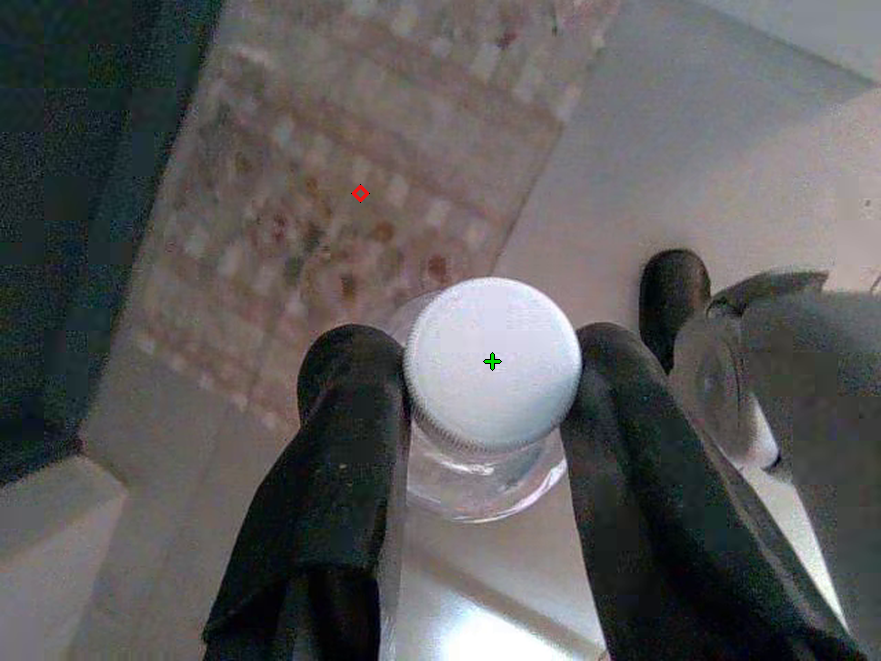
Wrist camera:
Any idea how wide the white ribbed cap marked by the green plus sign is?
27mm
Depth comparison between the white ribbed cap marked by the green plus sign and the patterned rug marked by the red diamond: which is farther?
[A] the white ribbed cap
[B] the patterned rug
B
